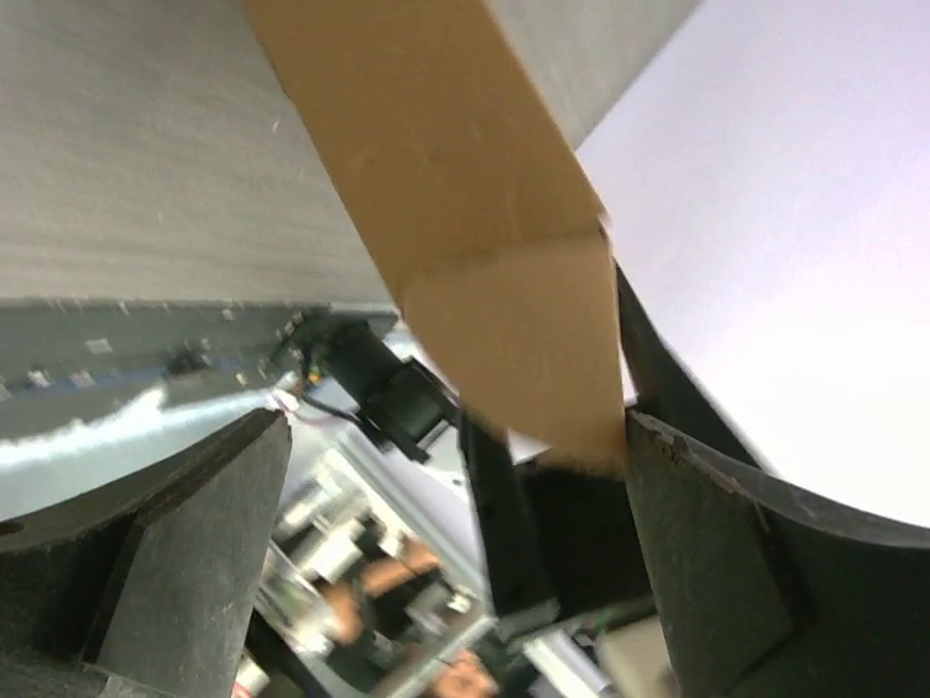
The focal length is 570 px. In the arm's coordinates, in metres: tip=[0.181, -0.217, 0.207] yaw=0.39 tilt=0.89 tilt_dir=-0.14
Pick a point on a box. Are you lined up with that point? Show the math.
Box: pixel (475, 210)
Going straight down, the gripper lands at: (21, 19)
Gap right in the picture ≈ 0.034 m
Gap up in the picture ≈ 0.036 m, ignoring height (the point only appears below the landing spot because of the viewpoint)
Picture right, in the arm's axes = (cos(yaw), sin(yaw)) = (cos(0.39), sin(0.39)) = (0.925, 0.380)
Picture up, in the arm's axes = (-sin(yaw), cos(yaw)) = (-0.380, 0.925)
Move = gap right · picture right + gap up · picture up = 0.034 · (0.925, 0.380) + 0.036 · (-0.380, 0.925) = (0.018, 0.046) m
Goal = tip + move = (0.181, -0.217) + (0.018, 0.046) = (0.199, -0.171) m
Length of the move = √(0.018² + 0.046²) = 0.049 m
Lined up (within 0.02 m)? 0.049 ≥ 0.02, so no
